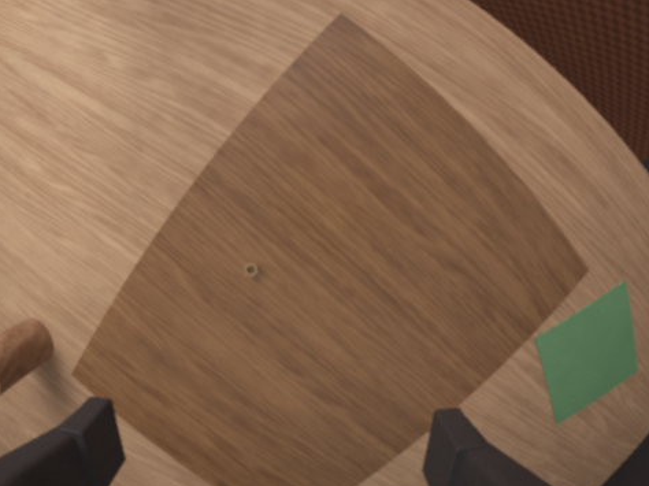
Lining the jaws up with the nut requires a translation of 3.1 centimetres left and 1.9 centimetres up.
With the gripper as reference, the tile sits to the right.
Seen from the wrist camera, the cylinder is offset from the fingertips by 24.6 centimetres left.
